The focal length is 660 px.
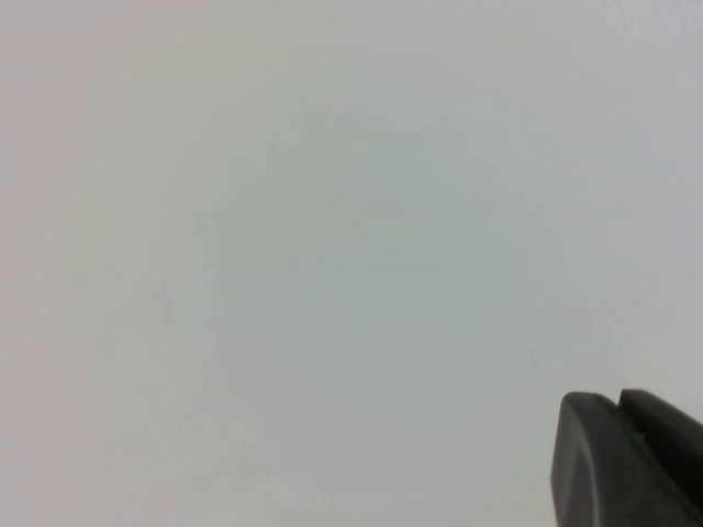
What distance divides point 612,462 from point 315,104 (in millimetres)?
248

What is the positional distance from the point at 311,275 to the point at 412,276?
4.9cm

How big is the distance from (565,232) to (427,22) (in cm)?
11.5

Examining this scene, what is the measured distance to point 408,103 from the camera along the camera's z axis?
0.31 meters

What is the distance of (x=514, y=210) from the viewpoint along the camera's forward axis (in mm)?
312

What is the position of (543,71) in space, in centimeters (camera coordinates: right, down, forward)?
(8.8, -9.1, 30.1)

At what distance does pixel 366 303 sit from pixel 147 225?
112 millimetres

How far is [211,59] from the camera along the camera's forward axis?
1.004ft

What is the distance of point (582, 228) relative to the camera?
31.2 centimetres

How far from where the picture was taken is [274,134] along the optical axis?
0.31m

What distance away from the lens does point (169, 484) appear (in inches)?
13.63

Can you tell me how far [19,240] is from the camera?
0.32m

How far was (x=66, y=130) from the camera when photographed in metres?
0.32

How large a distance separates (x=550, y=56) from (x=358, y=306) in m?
0.14

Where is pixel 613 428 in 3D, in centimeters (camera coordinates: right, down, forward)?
(3.8, 2.2, 9.5)

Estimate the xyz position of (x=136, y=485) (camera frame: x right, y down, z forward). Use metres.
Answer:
(-0.110, 0.111, 0.347)

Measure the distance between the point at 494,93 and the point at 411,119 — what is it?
0.04 metres

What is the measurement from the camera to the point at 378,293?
32.1 centimetres
